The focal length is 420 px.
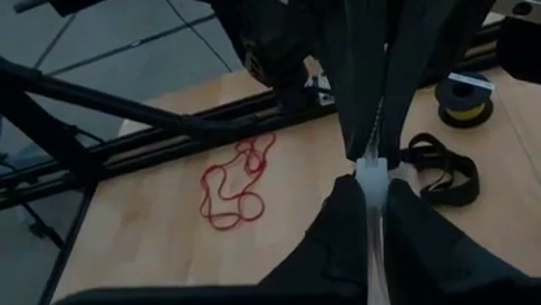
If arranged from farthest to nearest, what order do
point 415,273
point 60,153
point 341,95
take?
point 60,153, point 341,95, point 415,273

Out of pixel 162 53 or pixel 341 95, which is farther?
pixel 162 53

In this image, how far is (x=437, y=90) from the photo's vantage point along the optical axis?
1.668ft

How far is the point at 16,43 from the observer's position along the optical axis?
364.4 cm

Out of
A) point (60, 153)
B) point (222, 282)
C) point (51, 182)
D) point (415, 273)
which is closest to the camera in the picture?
point (415, 273)

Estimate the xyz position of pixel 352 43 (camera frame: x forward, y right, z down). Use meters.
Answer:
(0.117, 0.023, -0.031)

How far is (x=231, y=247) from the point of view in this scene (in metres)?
0.531

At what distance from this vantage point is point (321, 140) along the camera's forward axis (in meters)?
0.583

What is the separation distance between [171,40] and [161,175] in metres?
2.230

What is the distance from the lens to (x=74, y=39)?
3390 millimetres

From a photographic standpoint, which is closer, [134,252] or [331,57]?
[331,57]

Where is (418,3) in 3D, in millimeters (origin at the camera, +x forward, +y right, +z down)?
(120, 45, -45)

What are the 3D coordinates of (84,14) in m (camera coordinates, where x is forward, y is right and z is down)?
(3.680, -1.530, -1.153)

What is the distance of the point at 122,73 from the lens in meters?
2.683

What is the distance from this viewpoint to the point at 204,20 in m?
2.738

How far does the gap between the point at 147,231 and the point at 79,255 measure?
10.7 cm

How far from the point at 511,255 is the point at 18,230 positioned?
211.2 centimetres

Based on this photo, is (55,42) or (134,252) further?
(55,42)

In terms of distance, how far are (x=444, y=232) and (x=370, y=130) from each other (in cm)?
4.5

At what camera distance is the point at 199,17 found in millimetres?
2802

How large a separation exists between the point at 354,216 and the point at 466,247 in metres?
0.022

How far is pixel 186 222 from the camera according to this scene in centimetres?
59.0

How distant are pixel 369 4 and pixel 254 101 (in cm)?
55.1
